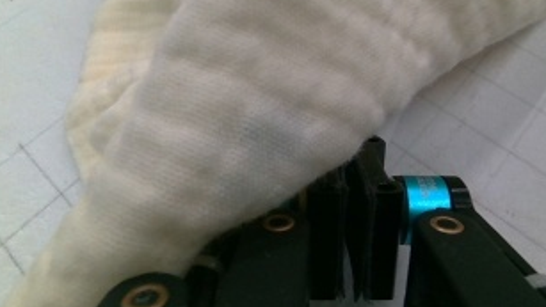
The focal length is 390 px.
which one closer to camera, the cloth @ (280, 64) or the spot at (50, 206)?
the cloth @ (280, 64)

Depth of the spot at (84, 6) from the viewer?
The spot at (84, 6) sits about 0.159m away.

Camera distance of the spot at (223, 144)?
Approximately 0.068m.

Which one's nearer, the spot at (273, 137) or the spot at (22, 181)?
The spot at (273, 137), I think.

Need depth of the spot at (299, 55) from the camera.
Approximately 0.071m.

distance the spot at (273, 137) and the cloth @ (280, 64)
It's about 0.013m.

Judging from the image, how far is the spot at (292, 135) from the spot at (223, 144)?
Approximately 0.013m.

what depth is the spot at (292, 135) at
I'd estimate 0.071m.

